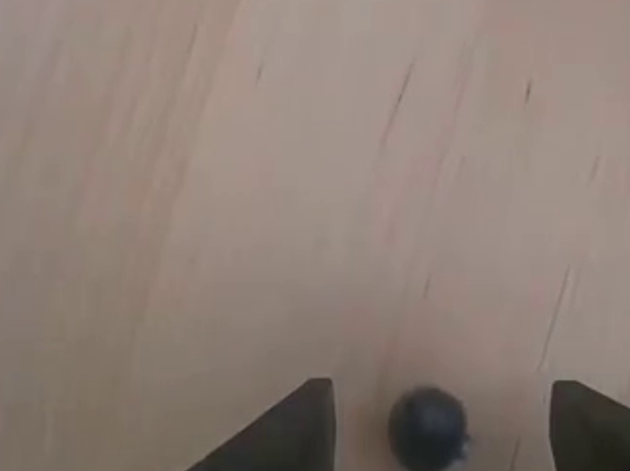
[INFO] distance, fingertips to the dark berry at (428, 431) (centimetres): 0.3
